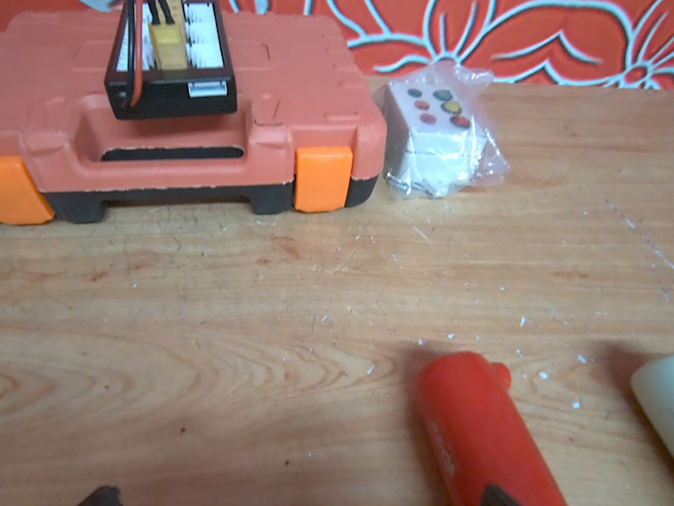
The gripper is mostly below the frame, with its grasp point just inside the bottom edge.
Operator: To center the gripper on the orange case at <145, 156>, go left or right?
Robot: Left
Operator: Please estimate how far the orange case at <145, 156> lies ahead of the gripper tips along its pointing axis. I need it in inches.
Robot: 6.8 inches
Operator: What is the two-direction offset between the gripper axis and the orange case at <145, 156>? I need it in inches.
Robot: Left 3.7 inches / up 2.5 inches
